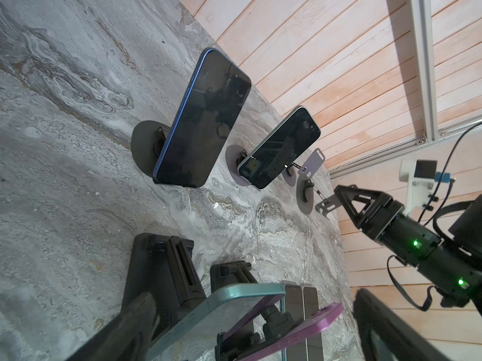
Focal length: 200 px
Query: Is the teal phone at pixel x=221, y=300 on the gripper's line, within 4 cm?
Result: Yes.
